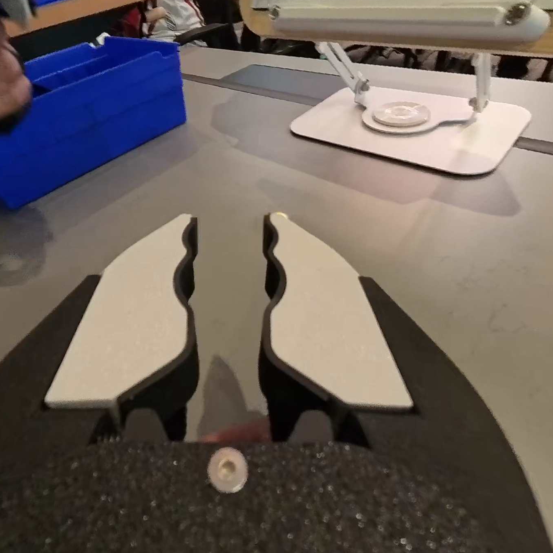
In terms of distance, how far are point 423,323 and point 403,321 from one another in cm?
15.3

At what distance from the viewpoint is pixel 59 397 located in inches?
2.38

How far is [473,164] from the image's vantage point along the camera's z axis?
0.329 metres

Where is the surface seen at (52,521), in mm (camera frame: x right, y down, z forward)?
(-30, 32, 44)

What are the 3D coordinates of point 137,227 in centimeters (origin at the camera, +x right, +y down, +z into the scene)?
(-13.8, -5.0, 30.4)

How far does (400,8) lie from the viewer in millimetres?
238

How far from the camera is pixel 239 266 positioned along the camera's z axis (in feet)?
0.866

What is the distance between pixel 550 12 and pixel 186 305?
289 millimetres

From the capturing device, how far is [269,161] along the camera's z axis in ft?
1.207

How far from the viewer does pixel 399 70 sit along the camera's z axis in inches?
20.37

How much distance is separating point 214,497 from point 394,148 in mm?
375

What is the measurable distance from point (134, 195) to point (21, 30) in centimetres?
53.2

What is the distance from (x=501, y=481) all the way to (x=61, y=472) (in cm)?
6.8

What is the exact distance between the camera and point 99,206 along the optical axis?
1.088 feet

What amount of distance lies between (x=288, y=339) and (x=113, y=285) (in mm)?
49

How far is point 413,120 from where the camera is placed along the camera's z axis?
377 mm

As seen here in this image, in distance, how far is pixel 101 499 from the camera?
4.7 cm

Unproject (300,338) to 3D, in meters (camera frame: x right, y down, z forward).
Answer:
(0.005, 0.013, 0.078)
